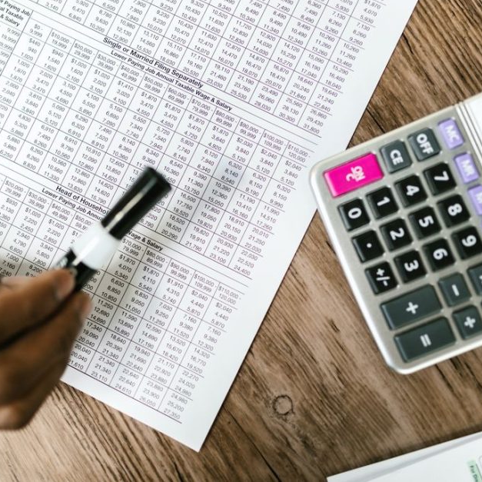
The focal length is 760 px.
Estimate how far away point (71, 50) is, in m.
0.402
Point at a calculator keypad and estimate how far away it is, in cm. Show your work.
Location: (430, 243)
Edge pixels: (388, 141), (473, 342)
Size in the image = √((473 − 388)² + (342 − 141)²) = 218 px
True size ≈ 10.4 cm
Distance = focal length × true size ÷ size in the image = 760 × 10.4 ÷ 218 = 36.3 cm
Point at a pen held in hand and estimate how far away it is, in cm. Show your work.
Location: (113, 227)
Edge pixels: (75, 290), (161, 175)
Size in the image = √((161 − 75)² + (290 − 175)²) = 144 px
True size ≈ 6.5 cm
Distance = focal length × true size ÷ size in the image = 760 × 6.5 ÷ 144 = 34.3 cm
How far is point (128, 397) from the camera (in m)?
0.399
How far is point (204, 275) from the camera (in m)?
0.396
